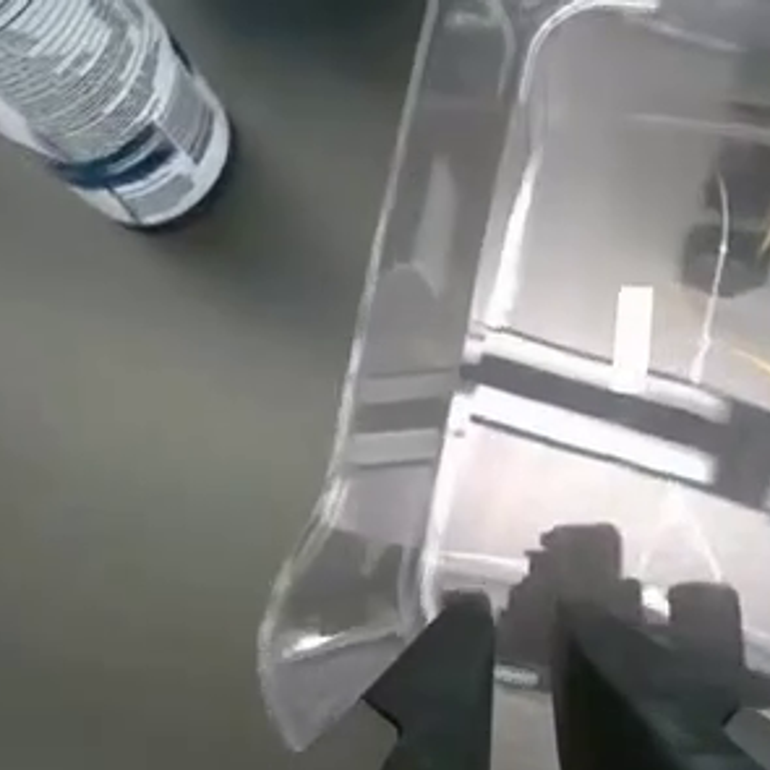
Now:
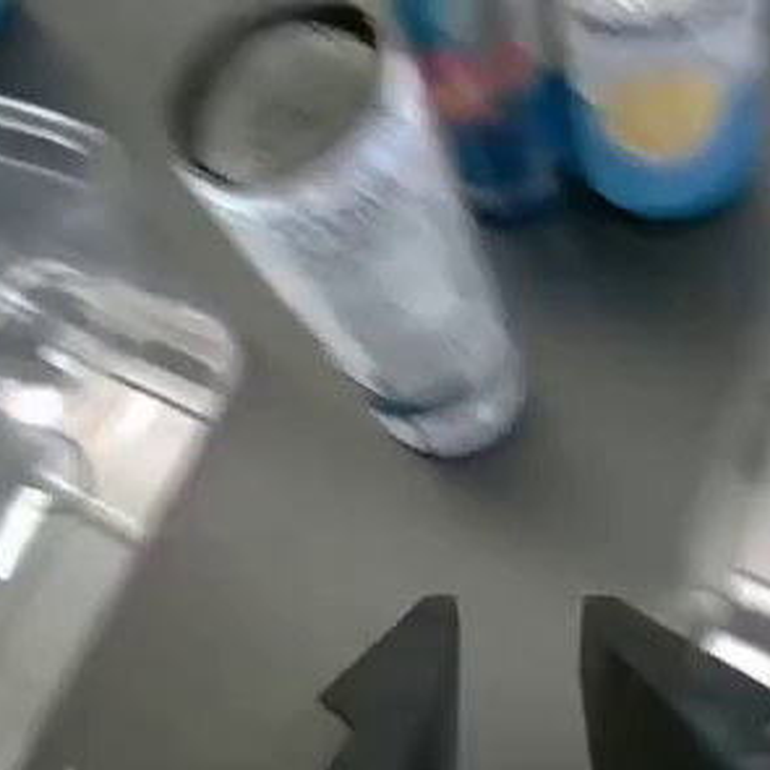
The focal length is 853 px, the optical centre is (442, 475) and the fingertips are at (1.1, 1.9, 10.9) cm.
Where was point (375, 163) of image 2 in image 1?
out of view
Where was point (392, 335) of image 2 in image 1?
[45, 83]
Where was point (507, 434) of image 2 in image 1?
[217, 185]
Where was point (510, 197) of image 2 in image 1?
out of view
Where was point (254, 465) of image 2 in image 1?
out of view
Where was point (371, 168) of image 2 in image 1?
out of view
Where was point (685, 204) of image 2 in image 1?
out of view
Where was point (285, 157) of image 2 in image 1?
out of view
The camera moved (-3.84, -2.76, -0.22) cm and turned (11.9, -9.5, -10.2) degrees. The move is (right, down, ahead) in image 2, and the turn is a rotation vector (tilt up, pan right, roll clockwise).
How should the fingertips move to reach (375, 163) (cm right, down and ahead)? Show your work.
In image 1: out of view, so can't triangulate
Depth ≈ 18.5 cm
Right of the camera = (x - centre x) * depth / focal length = (375 - 442) * 18.5 / 853 = -1.5 cm
Down from the camera = (y - centre y) * depth / focal length = (163 - 475) * 18.5 / 853 = -6.8 cm
Offset = (right, down, depth) - fingertips = (-1.5, -6.8, 18.5) - (1.1, 1.9, 10.9) = (-2.6, -8.7, 7.6) cm
Between the fingers? no
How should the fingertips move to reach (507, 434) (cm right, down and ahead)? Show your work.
In image 1: (217, 185)
Lens distortion: small
Without the rotation = (217, 185) rotated by (-11.9, 9.5, 10.2) degrees = (406, 356)
Disparity in x = 406 - 507 = -101 px
Pixels from centre = 406 - 442 = -36 px
Depth = (focal length * move right - pixels from centre * move ahead) / disparity = (853 * (-3.84) - (-36) * (-0.22)) / (-101) = (-3275.52 - 7.92) / (-101) = -3283.44 / (-101) = 32.5 cm
Right of the camera = (x - centre x) * depth / focal length = (507 - 442) * 32.5 / 853 = 2.5 cm
Down from the camera = (y - centre y) * depth / focal length = (434 - 475) * 32.5 / 853 = -1.6 cm
Offset = (right, down, depth) - fingertips = (2.5, -1.6, 32.5) - (1.1, 1.9, 10.9) = (1.4, -3.5, 21.6) cm
Between the fingers? no
